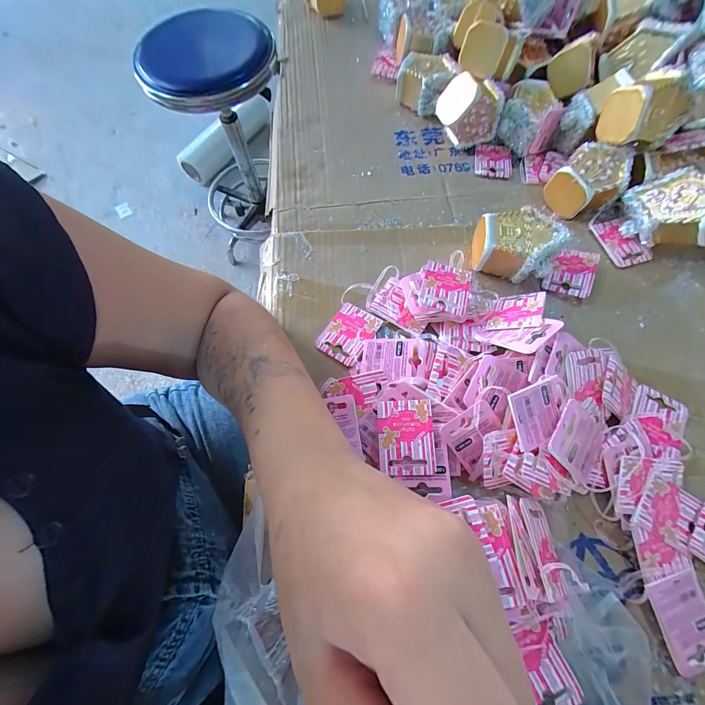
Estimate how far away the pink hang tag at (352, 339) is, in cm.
32.0
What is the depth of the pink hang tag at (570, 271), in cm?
34.2
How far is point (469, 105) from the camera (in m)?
0.379
